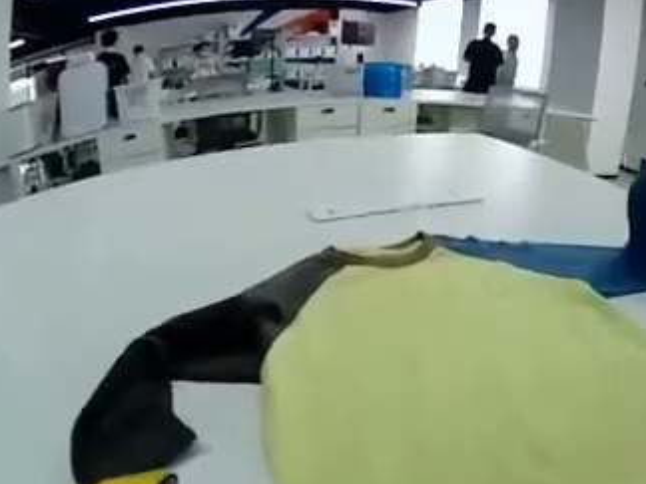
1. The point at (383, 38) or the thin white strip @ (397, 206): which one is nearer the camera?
The thin white strip @ (397, 206).
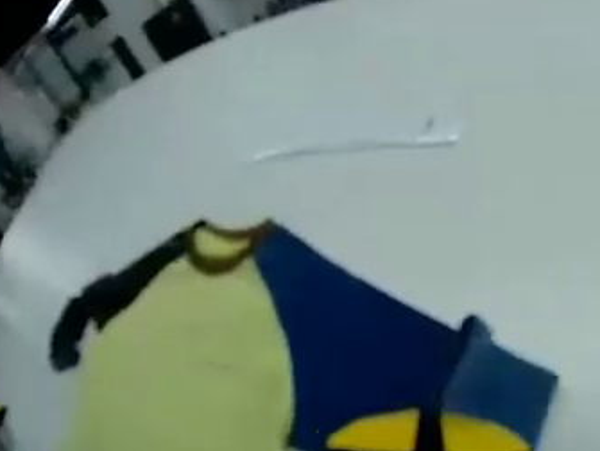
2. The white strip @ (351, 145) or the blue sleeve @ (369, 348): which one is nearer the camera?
The blue sleeve.
